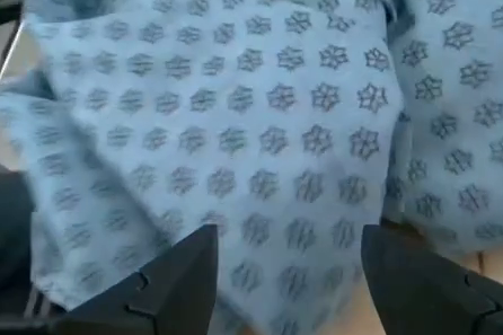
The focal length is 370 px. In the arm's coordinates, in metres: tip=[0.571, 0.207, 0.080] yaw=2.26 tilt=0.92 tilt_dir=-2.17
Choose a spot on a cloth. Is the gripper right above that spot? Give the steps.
Cloth: at (273, 124)
Going straight down, the gripper lands at: (310, 258)
Offset right in the image ≈ -0.005 m
Offset up in the image ≈ 0.041 m
Image right, in the arm's axes = (cos(yaw), sin(yaw)) = (cos(2.26), sin(2.26)) = (-0.636, 0.772)
Image up, in the arm's axes = (-sin(yaw), cos(yaw)) = (-0.772, -0.636)
Move = offset right · image right + offset up · image up = -0.005 · (-0.636, 0.772) + 0.041 · (-0.772, -0.636) = (-0.028, -0.030) m
Target = tip + move = (0.571, 0.207) + (-0.028, -0.030) = (0.543, 0.177) m
Distance to move = √((-0.028)² + (-0.030)²) = 0.041 m
Lined up (within 0.02 m)? 0.041 ≥ 0.02, so no
